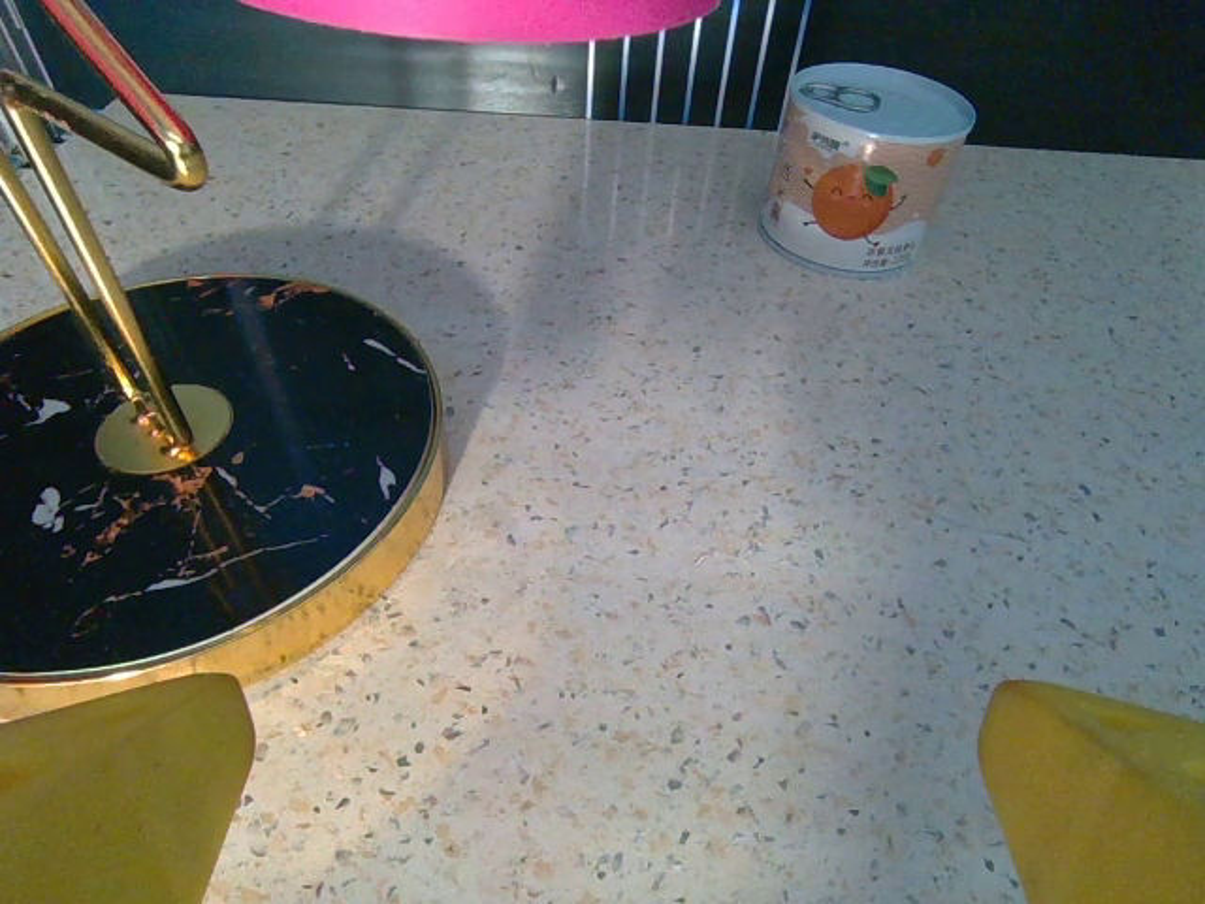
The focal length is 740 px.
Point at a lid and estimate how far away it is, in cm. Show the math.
Pixel: (897, 104)
Edge pixels: (792, 85), (973, 119)
Apparent size = sqrt((973 - 792)^2 + (119 - 85)^2) = 184 px
Actual size: about 7.4 cm
Depth = focal length * actual size / apparent size = 740 * 7.4 / 184 = 29.8 cm
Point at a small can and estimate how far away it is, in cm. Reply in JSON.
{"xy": [872, 136], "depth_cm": 27.9}
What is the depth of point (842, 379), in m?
0.27
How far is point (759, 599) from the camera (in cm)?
20.4
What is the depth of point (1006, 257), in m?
0.34
